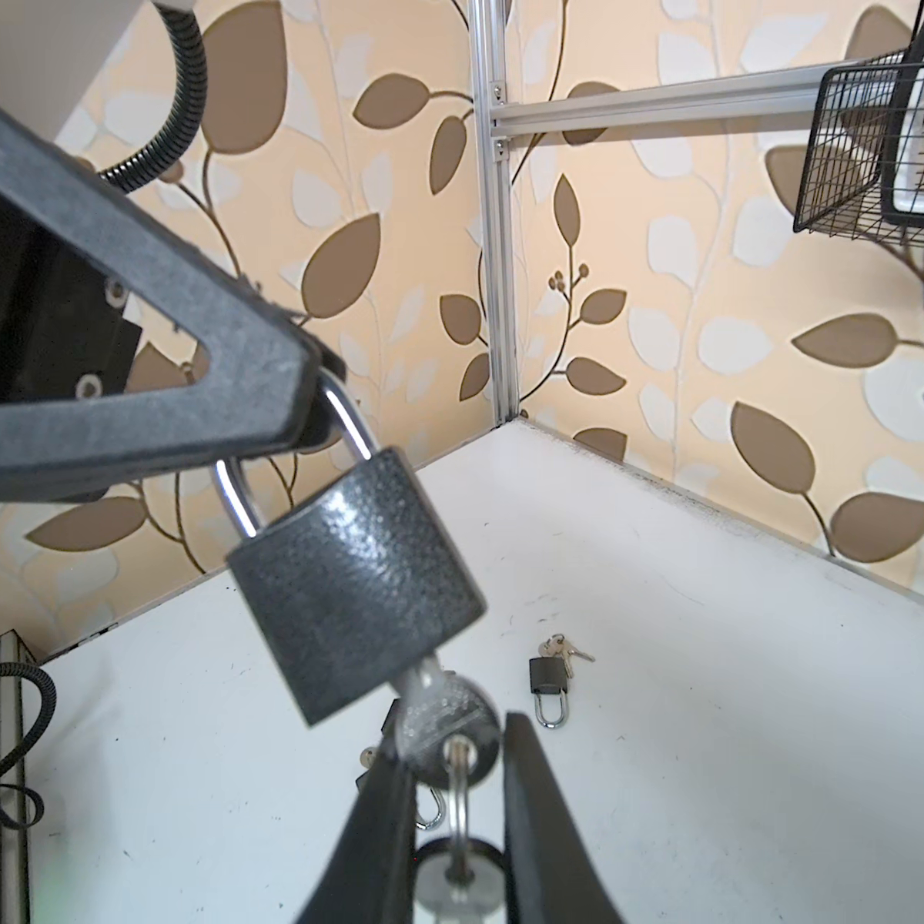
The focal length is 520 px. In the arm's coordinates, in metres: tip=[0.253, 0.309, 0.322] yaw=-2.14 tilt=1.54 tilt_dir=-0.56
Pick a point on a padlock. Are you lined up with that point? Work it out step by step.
Padlock: at (353, 579)
Going straight down, the gripper lands at: (455, 744)
Offset right in the image ≈ -0.011 m
Offset up in the image ≈ -0.003 m
Image right, in the arm's axes = (cos(yaw), sin(yaw)) = (cos(-2.14), sin(-2.14)) = (-0.539, -0.842)
Image up, in the arm's axes = (-sin(yaw), cos(yaw)) = (0.842, -0.539)
Move = offset right * image right + offset up * image up = -0.011 * (-0.539, -0.842) + (-0.003) * (0.842, -0.539) = (0.003, 0.011) m
New position = tip + move = (0.253, 0.309) + (0.003, 0.011) = (0.256, 0.320) m
Length of the move = sqrt(0.003^2 + 0.011^2) = 0.011 m
Lined up (within 0.02 m)? 0.011 < 0.02, so yes
